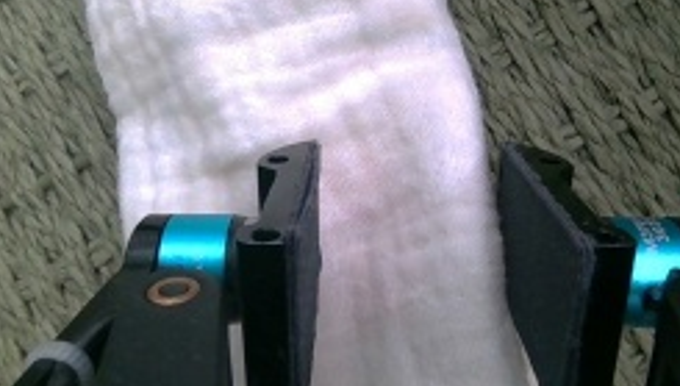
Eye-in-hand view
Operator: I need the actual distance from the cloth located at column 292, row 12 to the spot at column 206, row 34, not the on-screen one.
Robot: 1.7 centimeters
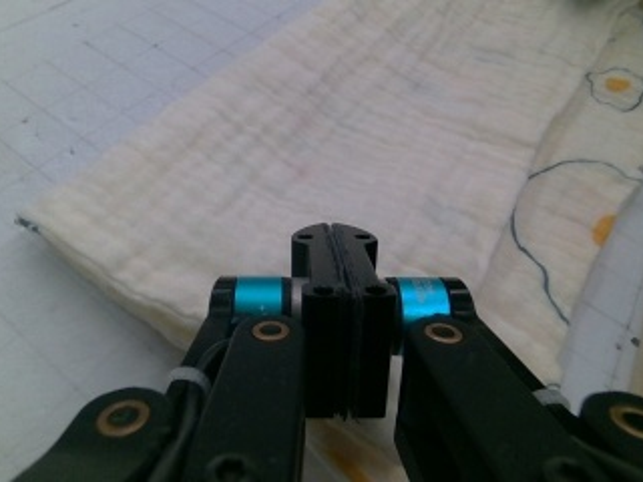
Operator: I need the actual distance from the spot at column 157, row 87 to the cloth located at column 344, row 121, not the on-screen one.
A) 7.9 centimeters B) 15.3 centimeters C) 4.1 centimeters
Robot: A) 7.9 centimeters
